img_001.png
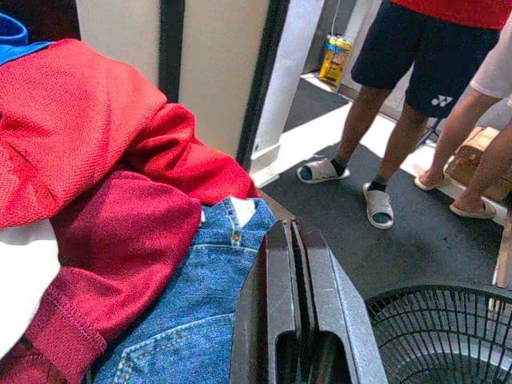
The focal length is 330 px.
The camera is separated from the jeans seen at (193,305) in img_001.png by 20.4 cm.
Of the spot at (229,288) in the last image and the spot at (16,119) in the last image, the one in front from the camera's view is the spot at (16,119) in the last image.
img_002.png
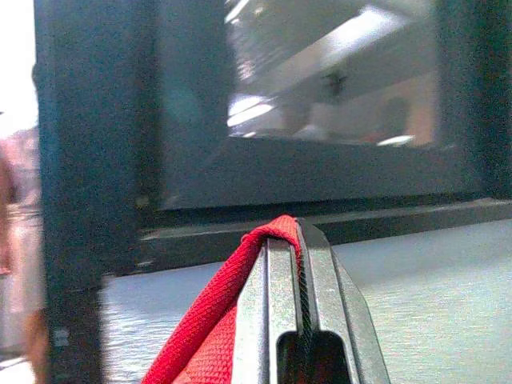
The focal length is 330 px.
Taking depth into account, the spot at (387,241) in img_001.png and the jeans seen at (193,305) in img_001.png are 107.4 cm apart.
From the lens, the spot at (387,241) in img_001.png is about 114.4 cm away.
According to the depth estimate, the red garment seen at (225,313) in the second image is 9.1 cm from the camera.
